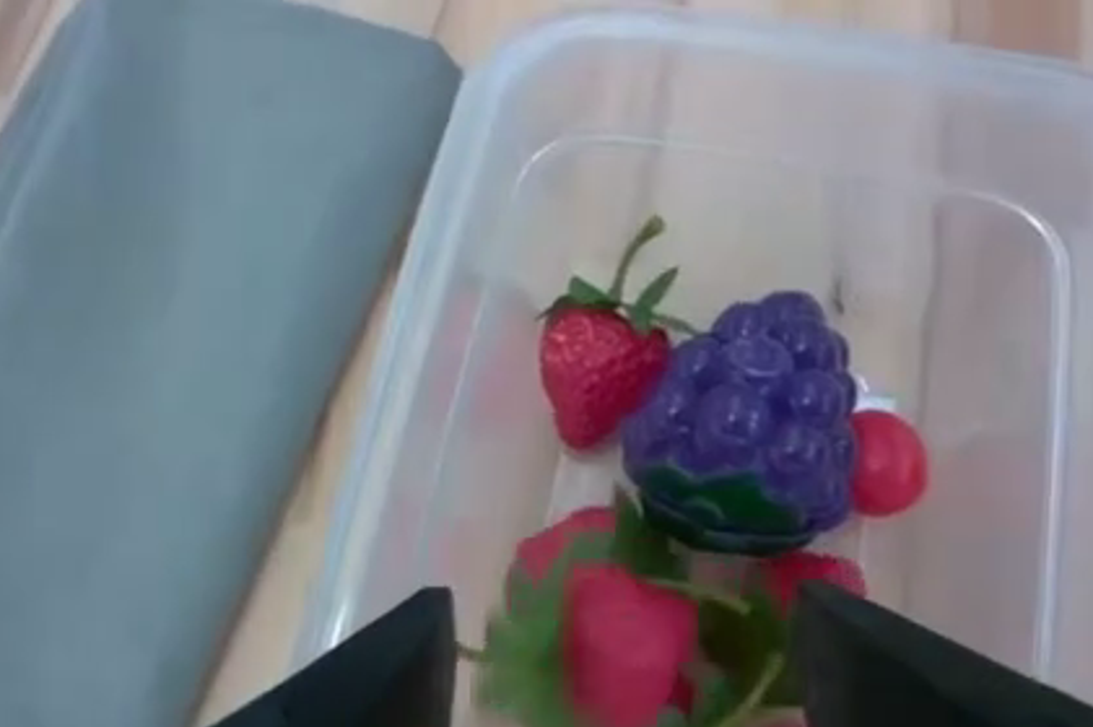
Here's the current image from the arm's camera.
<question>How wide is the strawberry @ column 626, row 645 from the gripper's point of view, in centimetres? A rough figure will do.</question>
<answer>around 2 cm</answer>
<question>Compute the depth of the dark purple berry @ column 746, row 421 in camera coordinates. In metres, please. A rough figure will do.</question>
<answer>around 0.16 m</answer>
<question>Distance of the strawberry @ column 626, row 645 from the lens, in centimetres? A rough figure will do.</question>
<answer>around 15 cm</answer>
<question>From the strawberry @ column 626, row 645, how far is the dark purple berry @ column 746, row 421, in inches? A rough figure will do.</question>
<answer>around 2 in</answer>
